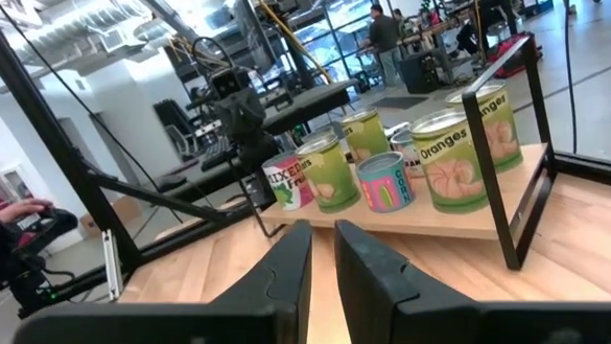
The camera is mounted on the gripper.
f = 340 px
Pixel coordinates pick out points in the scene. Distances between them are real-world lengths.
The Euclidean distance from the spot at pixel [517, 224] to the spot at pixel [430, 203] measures ninety-eight millimetres.
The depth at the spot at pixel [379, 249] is eighty-three millimetres.
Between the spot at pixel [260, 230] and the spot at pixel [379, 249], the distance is six hundred four millimetres.
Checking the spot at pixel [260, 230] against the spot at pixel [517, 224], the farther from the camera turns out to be the spot at pixel [260, 230].
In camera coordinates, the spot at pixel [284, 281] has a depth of sixty-six millimetres.
